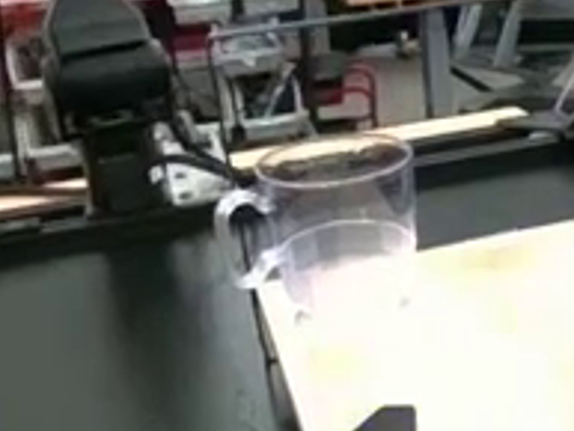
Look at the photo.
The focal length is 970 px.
The depth offset of the spot at pixel (x=269, y=135) relative to the spot at pixel (x=87, y=150) is 1598mm.
The distance between the camera and the spot at pixel (x=388, y=274) comes out to 465mm.
In the depth comparison of the spot at pixel (x=524, y=191) and the spot at pixel (x=477, y=66), the closer one is the spot at pixel (x=524, y=191).
The distance from the camera to the spot at pixel (x=43, y=364) is 581mm.
From the viewpoint of this photo, the spot at pixel (x=28, y=105) is 2325mm away.
The segment joining the spot at pixel (x=87, y=150) and the spot at pixel (x=28, y=105) has a length of 1653mm.
